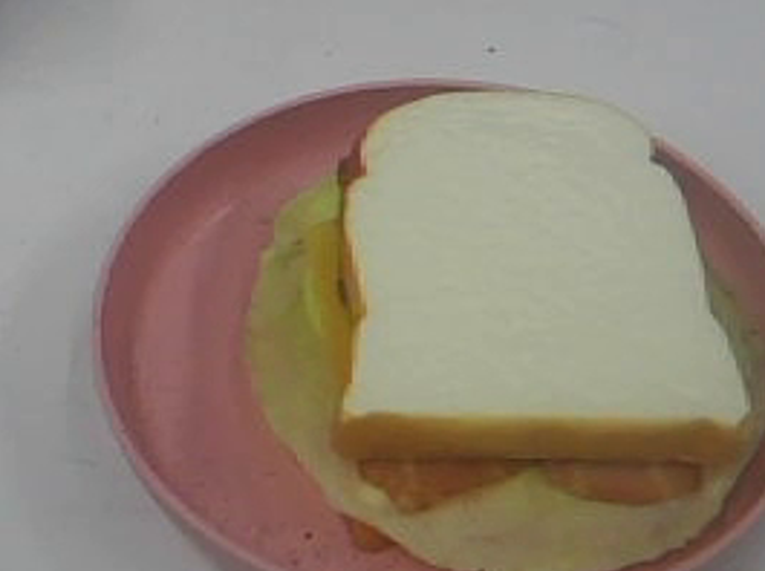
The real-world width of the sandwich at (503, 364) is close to 5.1 inches.
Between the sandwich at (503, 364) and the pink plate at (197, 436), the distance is 3.9 inches.
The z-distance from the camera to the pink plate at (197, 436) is 17.0 inches.
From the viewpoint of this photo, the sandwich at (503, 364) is 15.2 inches away.
